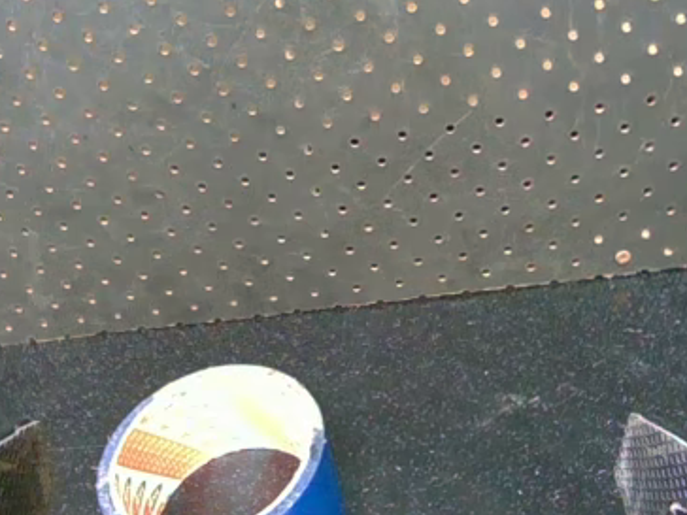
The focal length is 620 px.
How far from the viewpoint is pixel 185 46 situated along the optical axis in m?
0.31

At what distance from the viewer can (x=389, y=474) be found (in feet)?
0.90

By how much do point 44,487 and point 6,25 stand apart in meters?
0.29

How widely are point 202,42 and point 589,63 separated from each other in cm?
19.3

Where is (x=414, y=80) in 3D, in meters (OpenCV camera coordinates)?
(0.036, -0.090, 0.312)

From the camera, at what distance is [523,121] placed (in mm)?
318

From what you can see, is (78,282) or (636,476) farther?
(78,282)

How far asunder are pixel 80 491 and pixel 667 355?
29.0 centimetres

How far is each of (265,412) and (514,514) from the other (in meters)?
0.11

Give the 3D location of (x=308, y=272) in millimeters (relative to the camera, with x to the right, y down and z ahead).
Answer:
(-21, 9, 370)

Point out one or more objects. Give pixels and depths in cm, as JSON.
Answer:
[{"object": "blue tape roll", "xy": [221, 478], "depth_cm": 28.3}]

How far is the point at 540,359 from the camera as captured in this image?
316 mm

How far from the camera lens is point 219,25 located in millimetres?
305

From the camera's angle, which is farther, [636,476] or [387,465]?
[387,465]

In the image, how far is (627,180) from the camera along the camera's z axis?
1.081 ft

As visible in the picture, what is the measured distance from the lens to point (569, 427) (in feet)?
0.91

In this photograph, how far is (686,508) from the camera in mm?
83

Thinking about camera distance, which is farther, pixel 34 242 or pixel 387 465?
pixel 34 242
